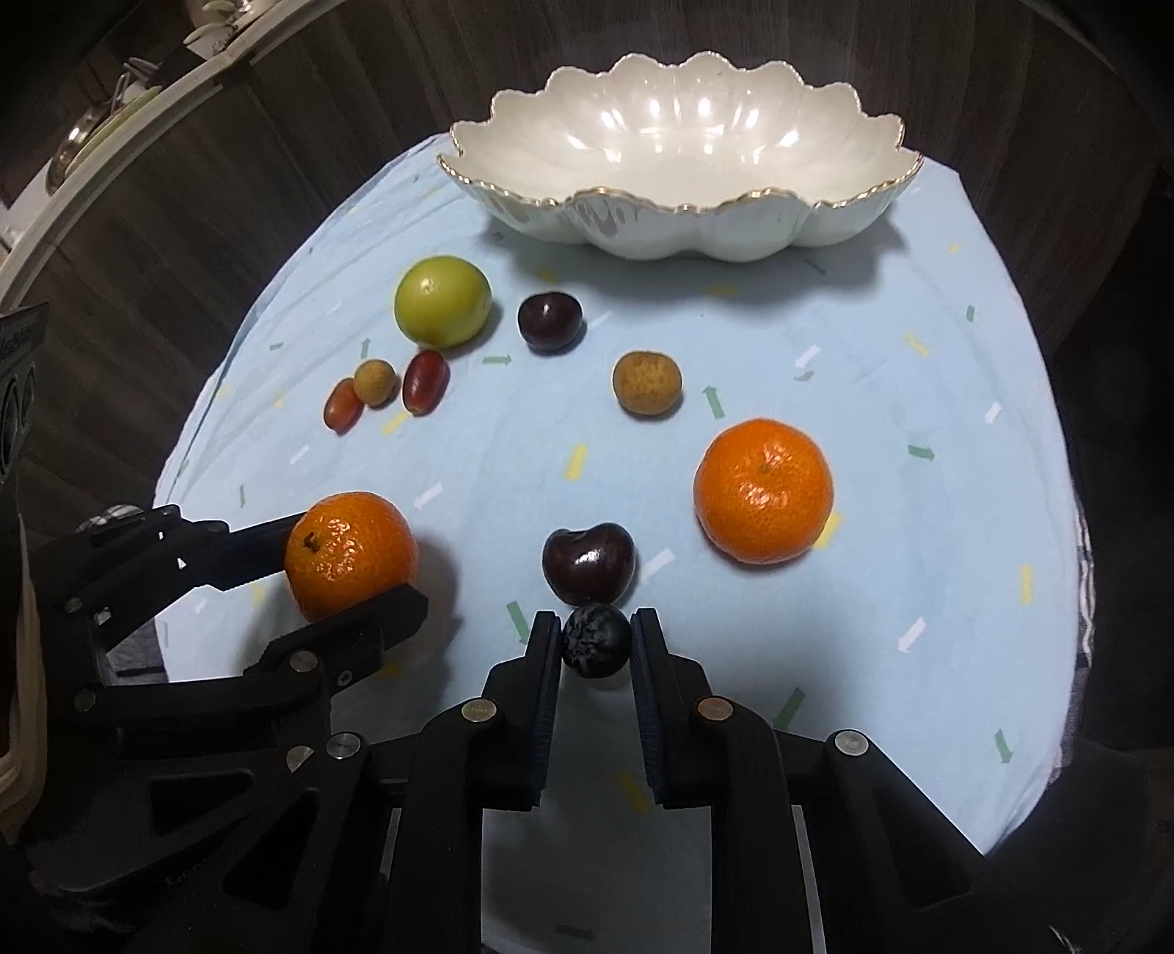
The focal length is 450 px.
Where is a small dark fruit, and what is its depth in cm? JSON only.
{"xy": [594, 639], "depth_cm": 11.5}
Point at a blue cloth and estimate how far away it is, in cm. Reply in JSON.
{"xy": [881, 411], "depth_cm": 15.9}
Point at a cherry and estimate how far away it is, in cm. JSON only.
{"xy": [589, 562], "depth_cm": 13.8}
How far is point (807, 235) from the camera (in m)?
0.165
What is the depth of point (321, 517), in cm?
12.2
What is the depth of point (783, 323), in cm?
18.5
